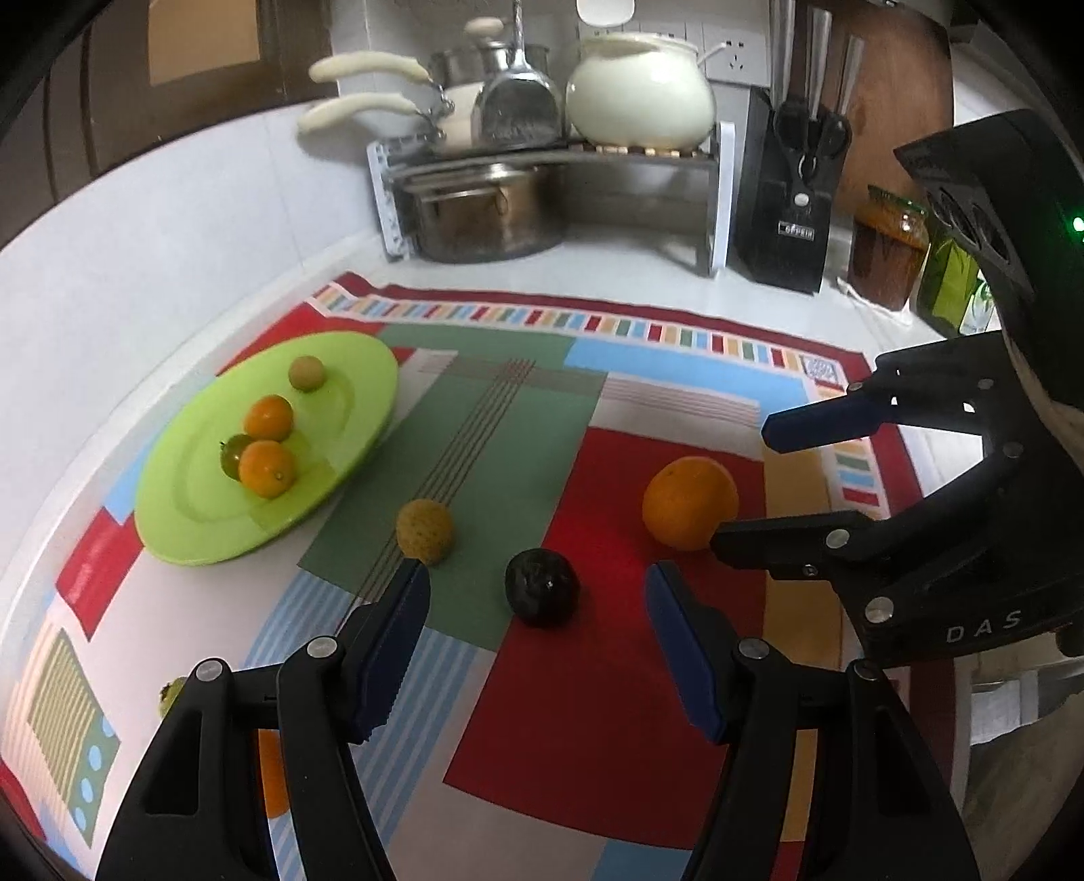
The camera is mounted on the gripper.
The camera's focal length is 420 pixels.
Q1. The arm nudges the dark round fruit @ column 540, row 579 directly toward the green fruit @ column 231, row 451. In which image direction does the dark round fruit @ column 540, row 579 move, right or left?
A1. Left.

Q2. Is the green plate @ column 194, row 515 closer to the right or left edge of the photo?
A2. Left.

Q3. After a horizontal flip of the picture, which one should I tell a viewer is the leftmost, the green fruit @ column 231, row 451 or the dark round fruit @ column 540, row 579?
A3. The dark round fruit.

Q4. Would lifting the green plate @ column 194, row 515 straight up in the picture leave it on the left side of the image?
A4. Yes.

